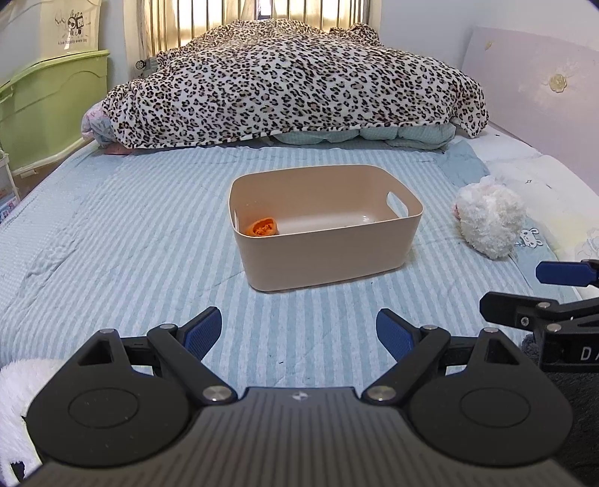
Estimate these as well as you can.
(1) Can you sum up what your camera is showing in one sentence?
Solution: My black gripper is in front of a bed with striped bedding, where a bin holding a small orange item sits near a rumpled animal-print cover and a fluffy white object.
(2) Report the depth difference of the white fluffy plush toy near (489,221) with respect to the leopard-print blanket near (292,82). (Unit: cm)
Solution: -31.9 centimeters
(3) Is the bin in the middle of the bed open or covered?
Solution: Open
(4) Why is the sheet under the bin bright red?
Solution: It isn't red; it's light blue.
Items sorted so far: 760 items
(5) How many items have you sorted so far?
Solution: 760 items
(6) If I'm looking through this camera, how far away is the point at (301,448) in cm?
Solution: 4.3 centimeters
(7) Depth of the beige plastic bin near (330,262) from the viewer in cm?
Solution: 39.3 centimeters
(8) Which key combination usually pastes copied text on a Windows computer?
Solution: Ctrl+V
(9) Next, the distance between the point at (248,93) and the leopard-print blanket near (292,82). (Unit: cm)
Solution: 14.4 centimeters
